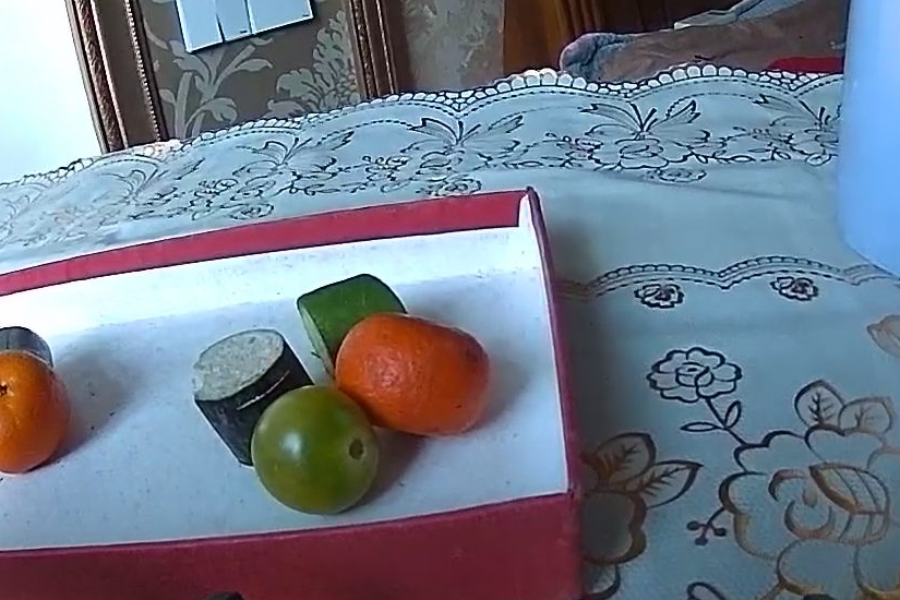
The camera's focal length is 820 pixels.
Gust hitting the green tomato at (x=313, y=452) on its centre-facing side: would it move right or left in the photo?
left
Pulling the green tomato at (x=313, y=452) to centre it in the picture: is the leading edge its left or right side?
right
